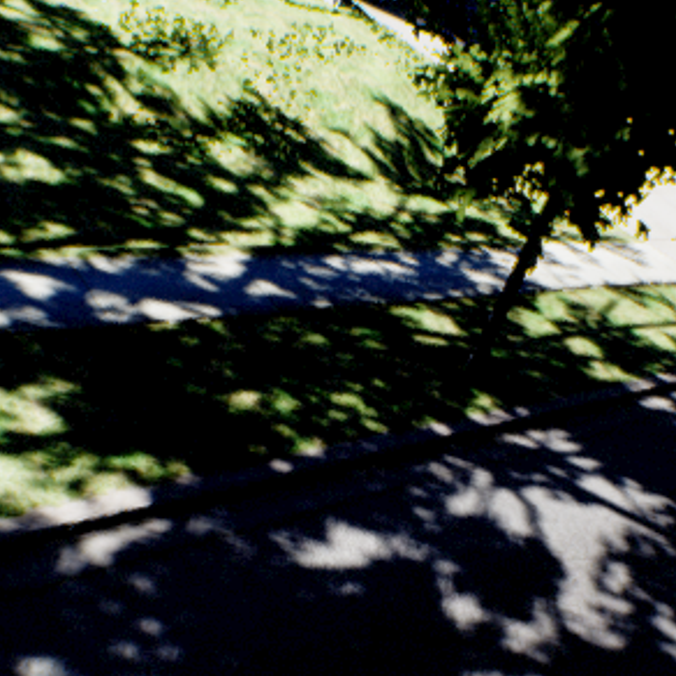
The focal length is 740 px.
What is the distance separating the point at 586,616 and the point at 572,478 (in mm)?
1769

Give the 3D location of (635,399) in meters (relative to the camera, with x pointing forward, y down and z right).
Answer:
(8.68, 0.78, 3.55)

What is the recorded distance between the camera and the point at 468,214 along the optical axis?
483 inches

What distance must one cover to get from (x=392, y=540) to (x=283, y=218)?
216 inches

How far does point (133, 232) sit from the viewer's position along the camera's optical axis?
854cm

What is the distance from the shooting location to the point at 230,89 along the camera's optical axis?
12.2 m

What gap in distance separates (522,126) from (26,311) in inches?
171

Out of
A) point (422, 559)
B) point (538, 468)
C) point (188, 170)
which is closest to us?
point (422, 559)

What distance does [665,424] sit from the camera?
27.4ft

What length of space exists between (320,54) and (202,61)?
259 centimetres

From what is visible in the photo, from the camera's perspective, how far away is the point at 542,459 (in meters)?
7.08

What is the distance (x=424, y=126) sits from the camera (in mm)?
13877

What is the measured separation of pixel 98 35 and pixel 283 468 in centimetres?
877

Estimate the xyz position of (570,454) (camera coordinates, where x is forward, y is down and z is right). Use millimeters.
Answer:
(7288, 1218, 2357)

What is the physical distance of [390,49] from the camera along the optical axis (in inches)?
651

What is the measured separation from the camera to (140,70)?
11.4 metres

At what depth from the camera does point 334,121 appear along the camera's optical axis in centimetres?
1277

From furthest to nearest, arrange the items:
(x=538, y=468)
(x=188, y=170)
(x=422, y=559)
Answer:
(x=188, y=170) → (x=538, y=468) → (x=422, y=559)

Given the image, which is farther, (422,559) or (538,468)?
(538,468)

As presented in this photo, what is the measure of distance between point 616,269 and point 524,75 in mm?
7037

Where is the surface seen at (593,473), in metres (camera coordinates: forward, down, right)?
(7.12, 1.38, 2.54)
